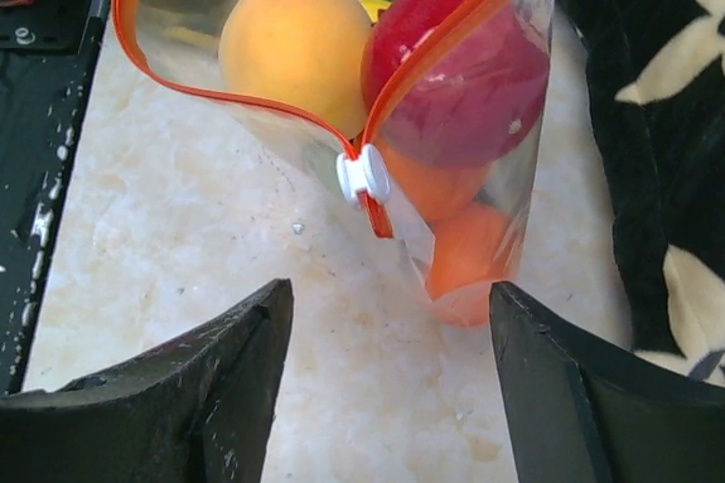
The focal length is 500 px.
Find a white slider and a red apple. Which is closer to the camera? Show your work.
White slider: at (366, 174), depth ≈ 12.7 cm
Red apple: at (472, 109), depth ≈ 16.6 cm
Depths: 12.7 < 16.6
Closer to the camera: white slider
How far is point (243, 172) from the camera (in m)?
0.38
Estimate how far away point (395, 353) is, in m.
0.33
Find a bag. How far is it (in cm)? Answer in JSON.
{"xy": [376, 48], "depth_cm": 19.3}
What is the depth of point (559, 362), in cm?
9.0
